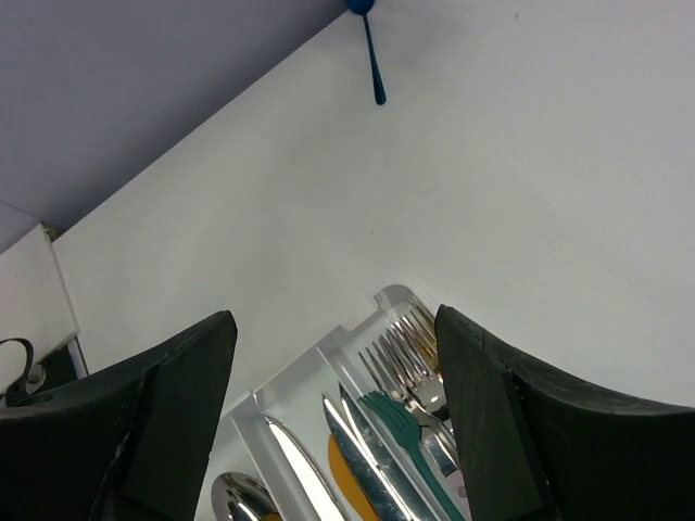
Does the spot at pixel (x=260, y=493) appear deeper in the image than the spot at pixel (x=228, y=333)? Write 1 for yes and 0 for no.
1
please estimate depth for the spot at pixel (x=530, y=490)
Along the camera's viewing axis, the spot at pixel (x=530, y=490) is 0.072 m out.
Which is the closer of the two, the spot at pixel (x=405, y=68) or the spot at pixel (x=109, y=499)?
Between the spot at pixel (x=405, y=68) and the spot at pixel (x=109, y=499), the lens is nearest to the spot at pixel (x=109, y=499).
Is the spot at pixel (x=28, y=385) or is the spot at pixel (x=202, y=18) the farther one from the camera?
Between the spot at pixel (x=28, y=385) and the spot at pixel (x=202, y=18), the more distant from the lens is the spot at pixel (x=202, y=18).
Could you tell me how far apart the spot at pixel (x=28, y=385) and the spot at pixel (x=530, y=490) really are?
Going straight from the spot at pixel (x=28, y=385) to the spot at pixel (x=530, y=490) covers 0.486 m.
